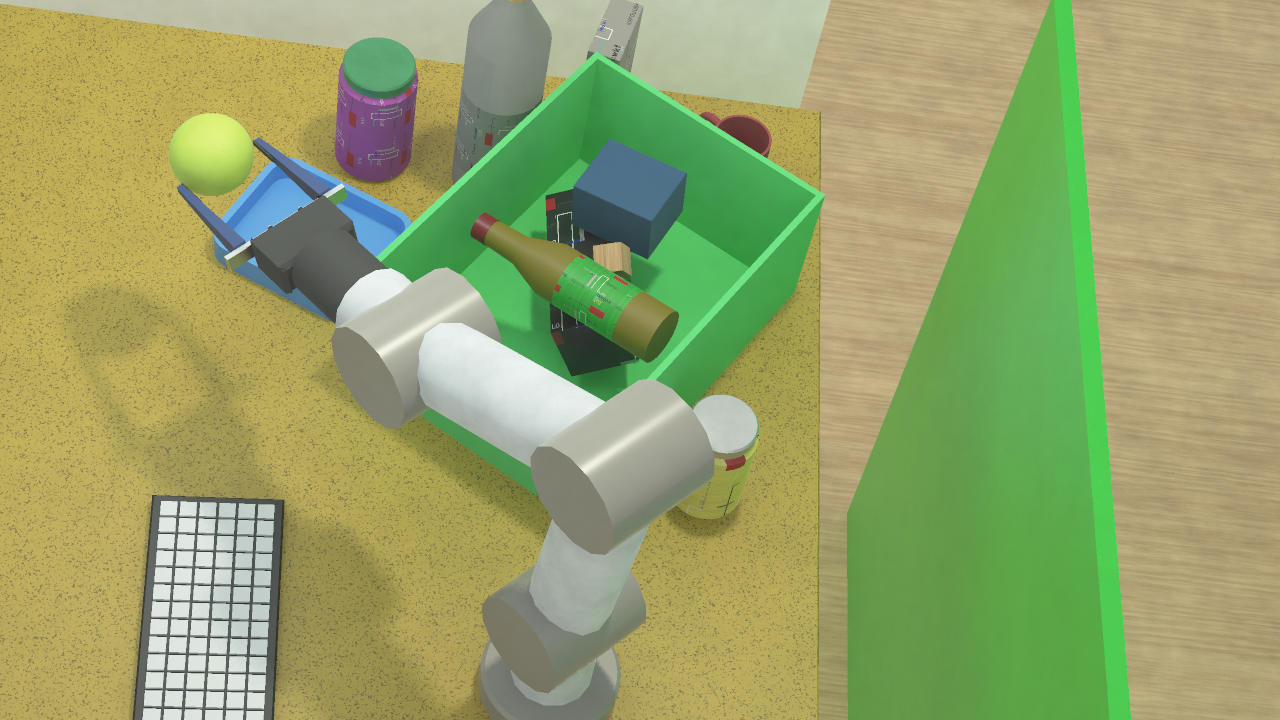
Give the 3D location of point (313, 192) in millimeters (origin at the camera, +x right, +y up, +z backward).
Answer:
(-308, 158, -2224)

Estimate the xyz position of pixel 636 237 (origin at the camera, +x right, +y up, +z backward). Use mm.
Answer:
(-4, 128, -2456)

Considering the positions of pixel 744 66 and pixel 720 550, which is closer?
pixel 720 550

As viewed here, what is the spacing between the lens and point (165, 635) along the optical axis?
2.25m

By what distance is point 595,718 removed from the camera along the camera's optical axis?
7.337 ft

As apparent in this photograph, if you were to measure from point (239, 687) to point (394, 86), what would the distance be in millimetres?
674

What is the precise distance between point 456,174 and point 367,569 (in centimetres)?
50.5

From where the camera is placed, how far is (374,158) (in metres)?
2.58

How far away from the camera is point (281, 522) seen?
2.34 m

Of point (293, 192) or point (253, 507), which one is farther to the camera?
point (293, 192)

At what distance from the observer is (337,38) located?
2977 millimetres

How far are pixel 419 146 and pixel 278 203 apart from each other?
181 mm

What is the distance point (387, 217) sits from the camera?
2572 mm

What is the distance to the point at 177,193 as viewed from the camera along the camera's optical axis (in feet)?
8.45

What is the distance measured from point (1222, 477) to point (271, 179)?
5.643ft

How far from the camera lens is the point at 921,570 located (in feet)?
9.65

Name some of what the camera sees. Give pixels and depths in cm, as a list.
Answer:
- box (628,198): 244.1 cm
- keyboard (210,609): 226.9 cm

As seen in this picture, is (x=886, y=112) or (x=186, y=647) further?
(x=886, y=112)
